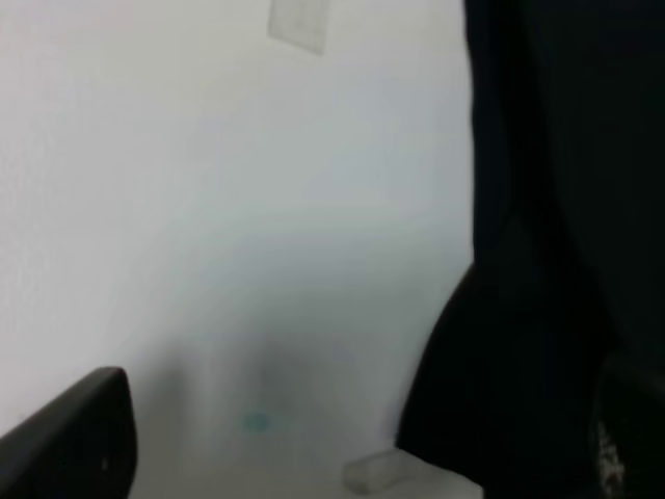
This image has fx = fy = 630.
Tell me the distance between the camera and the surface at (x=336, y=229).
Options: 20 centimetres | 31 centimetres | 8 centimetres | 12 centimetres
20 centimetres
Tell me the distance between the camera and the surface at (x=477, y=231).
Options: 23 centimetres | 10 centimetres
23 centimetres
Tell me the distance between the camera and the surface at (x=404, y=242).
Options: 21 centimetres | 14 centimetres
21 centimetres
